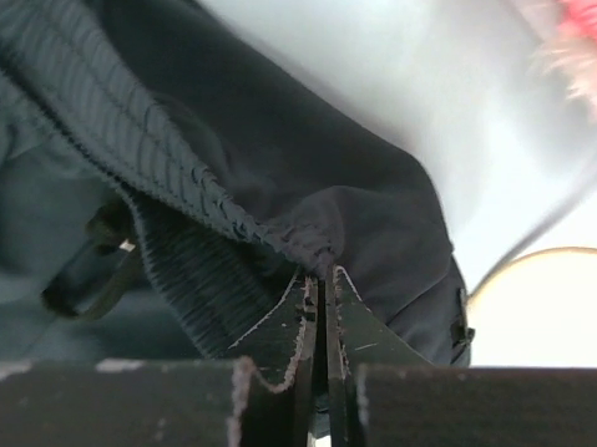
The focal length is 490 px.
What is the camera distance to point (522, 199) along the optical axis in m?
0.26

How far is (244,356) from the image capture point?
0.08 metres

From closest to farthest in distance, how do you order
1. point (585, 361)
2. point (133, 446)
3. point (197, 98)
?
point (133, 446) → point (197, 98) → point (585, 361)

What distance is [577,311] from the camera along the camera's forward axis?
0.922 feet

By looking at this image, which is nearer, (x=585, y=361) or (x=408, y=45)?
(x=408, y=45)

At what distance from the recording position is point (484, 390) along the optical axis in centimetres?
3.3

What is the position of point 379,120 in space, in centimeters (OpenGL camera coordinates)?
(4.3, 5.5, -25.6)

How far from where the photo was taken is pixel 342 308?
0.10 metres

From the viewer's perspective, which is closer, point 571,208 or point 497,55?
point 497,55

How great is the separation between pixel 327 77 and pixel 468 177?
0.09 m

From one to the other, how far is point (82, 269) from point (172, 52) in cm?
11.4

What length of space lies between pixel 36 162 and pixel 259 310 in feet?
0.44

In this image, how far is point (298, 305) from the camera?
0.350 ft

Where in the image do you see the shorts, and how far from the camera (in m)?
(173,164), 0.170 m

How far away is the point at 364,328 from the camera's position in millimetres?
93

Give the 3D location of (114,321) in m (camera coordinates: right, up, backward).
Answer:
(-0.089, -0.047, -0.241)

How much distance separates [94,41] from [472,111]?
0.18 meters

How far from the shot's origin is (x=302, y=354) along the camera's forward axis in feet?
0.27
